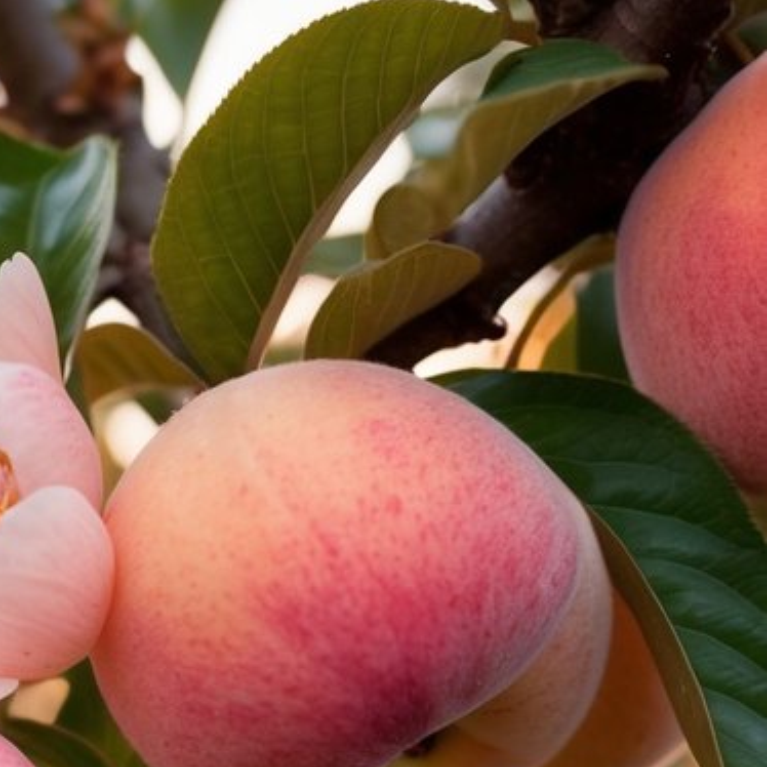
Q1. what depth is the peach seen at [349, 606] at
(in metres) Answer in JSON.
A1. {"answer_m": 0.498}

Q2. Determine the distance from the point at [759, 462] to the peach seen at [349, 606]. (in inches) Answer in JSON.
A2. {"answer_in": 3.3}

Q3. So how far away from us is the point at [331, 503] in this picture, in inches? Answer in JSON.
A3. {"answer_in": 19.5}

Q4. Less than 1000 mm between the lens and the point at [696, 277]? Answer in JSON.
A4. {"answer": true}

